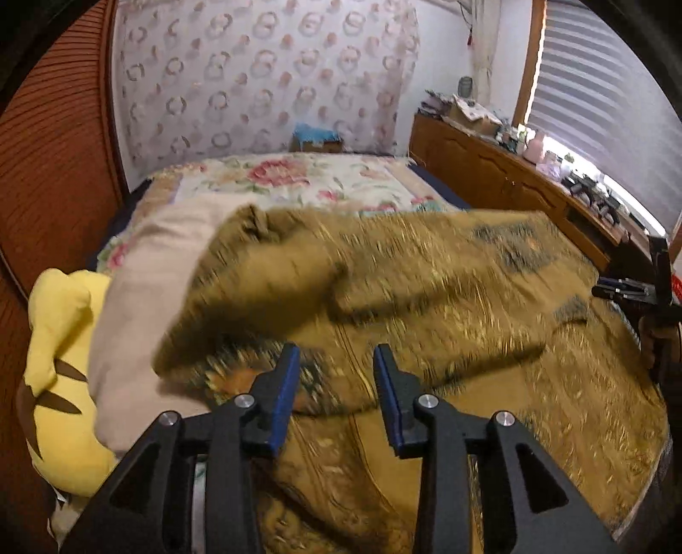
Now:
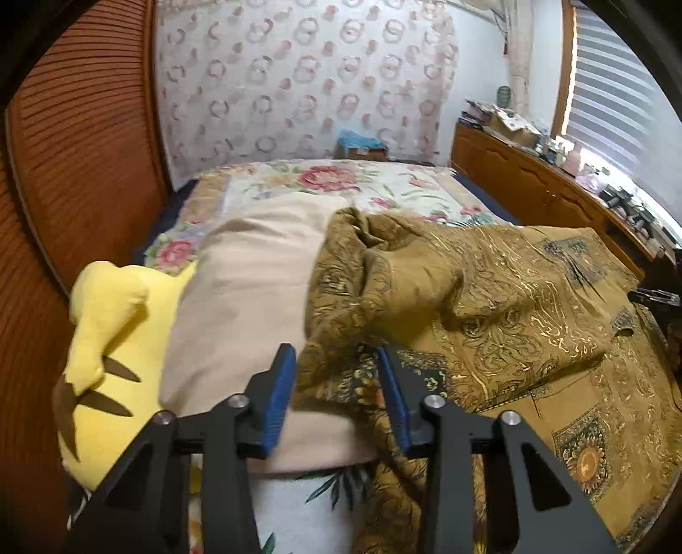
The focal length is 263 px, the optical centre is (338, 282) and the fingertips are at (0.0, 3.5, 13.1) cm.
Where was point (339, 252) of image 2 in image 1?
[218, 249]
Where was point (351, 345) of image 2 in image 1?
[208, 337]
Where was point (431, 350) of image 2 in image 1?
[309, 343]
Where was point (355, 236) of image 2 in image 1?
[242, 232]
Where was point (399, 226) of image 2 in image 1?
[292, 219]
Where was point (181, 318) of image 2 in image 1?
[100, 320]
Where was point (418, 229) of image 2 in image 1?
[307, 222]
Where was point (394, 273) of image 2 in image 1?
[248, 268]
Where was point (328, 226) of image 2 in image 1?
[221, 224]
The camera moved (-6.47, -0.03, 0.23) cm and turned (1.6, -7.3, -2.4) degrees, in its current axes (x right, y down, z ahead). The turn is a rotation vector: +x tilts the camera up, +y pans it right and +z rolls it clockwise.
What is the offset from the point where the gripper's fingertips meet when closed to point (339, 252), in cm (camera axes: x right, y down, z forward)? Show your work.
Match in image 1: (218, 249)
Lens distortion: too large to triangulate
Estimated depth ≈ 18.5 cm
Right of the camera = (x − centre x) × depth ÷ focal length = (339 − 338) × 18.5 ÷ 263 = 0.1 cm
Down from the camera = (y − centre y) × depth ÷ focal length = (252 − 282) × 18.5 ÷ 263 = -2.1 cm
Offset = (right, down, depth) − fingertips = (0.1, -2.1, 18.5) − (0.0, 3.5, 13.1) = (0.1, -5.6, 5.4) cm
Is that point where the fingertips would close? no
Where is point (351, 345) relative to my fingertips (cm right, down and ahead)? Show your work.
Match in image 1: (208, 337)
Lens distortion: too large to triangulate
Estimated depth ≈ 12.9 cm
Right of the camera = (x − centre x) × depth ÷ focal length = (351 − 338) × 12.9 ÷ 263 = 0.6 cm
Down from the camera = (y − centre y) × depth ÷ focal length = (345 − 282) × 12.9 ÷ 263 = 3.1 cm
Offset = (right, down, depth) − fingertips = (0.6, 3.1, 12.9) − (0.0, 3.5, 13.1) = (0.6, -0.4, -0.2) cm
Is that point where the fingertips would close? yes
